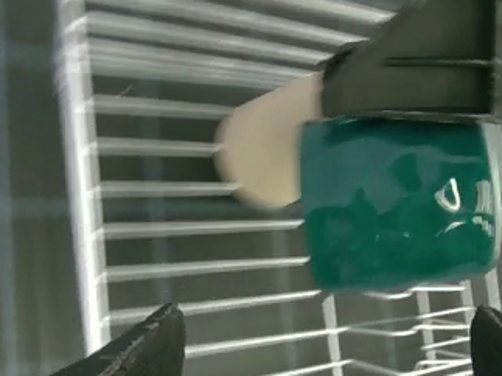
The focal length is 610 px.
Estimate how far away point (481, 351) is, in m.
0.137
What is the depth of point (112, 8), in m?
0.462
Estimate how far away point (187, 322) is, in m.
0.458
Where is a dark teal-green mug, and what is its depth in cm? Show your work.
Location: (398, 194)
Endpoints: (302, 205), (499, 205)
Size in pixels = 499 - 302 = 197 px
Actual size ≈ 8.2 cm
Depth = focal length × actual size / size in pixels = 610 × 8.2 / 197 = 25.4 cm
